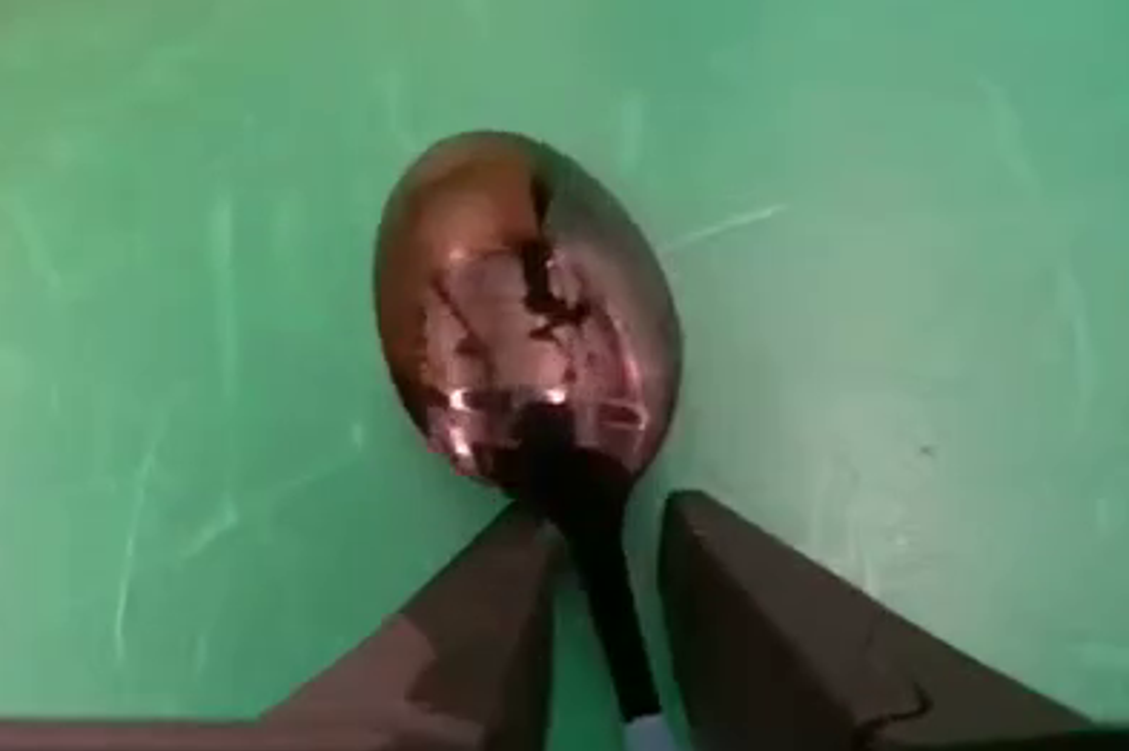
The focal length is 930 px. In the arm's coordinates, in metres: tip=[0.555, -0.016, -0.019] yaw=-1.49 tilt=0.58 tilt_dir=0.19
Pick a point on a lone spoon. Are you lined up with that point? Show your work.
Lone spoon: pixel (525, 322)
Spot straight below the gripper: (619, 535)
Error right in the picture ~ -0.009 m
Error up in the picture ~ 0.021 m
Picture right, in the arm's axes = (cos(yaw), sin(yaw)) = (cos(-1.49), sin(-1.49)) = (0.081, -0.997)
Picture up, in the arm's axes = (-sin(yaw), cos(yaw)) = (0.997, 0.081)
Move = error right * picture right + error up * picture up = -0.009 * (0.081, -0.997) + 0.021 * (0.997, 0.081) = (0.020, 0.011) m
New position = tip + move = (0.555, -0.016) + (0.020, 0.011) = (0.575, -0.005) m
Length of the move = sqrt(0.020**2 + 0.011**2) = 0.023 m
Lined up (within 0.02 m)? 0.023 >= 0.02, so no
